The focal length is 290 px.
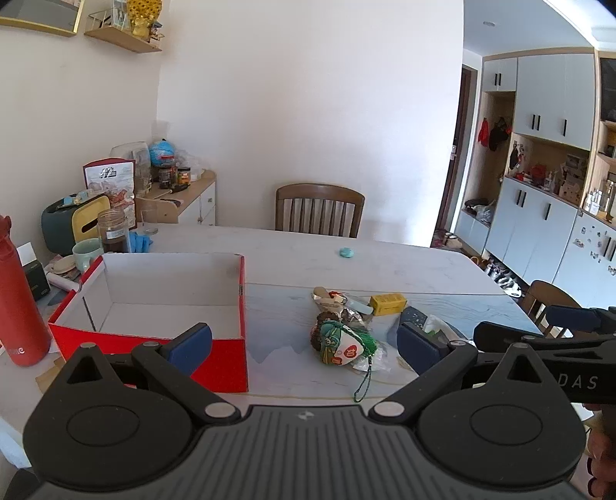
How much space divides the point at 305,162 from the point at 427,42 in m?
0.980

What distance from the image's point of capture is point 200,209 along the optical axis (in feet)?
3.852

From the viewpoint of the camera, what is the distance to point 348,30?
1.107 m

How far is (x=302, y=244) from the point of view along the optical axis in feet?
2.674

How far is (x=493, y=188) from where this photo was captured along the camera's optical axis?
9.050ft

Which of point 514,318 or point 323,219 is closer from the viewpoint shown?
point 514,318

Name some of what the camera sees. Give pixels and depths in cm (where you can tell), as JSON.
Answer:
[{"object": "red bottle", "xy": [19, 308]}, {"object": "jar", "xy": [112, 231], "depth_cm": 43.1}, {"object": "empty red box", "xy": [227, 354], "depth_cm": 31.5}, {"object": "yellow box", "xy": [387, 303], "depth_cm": 54.3}]

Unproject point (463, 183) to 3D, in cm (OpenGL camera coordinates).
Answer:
(184.6, 85.0, -292.3)

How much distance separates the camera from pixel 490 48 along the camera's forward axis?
1.954 metres

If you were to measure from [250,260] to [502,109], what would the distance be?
3378 mm

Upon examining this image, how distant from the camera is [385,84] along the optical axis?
124.4cm

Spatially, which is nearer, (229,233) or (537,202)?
(229,233)

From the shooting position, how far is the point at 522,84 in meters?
1.752

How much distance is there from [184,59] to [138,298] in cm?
127.7

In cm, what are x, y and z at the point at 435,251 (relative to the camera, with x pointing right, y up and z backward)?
(42.7, 1.6, -87.8)

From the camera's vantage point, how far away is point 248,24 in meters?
1.061

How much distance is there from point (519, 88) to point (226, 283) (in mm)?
3024
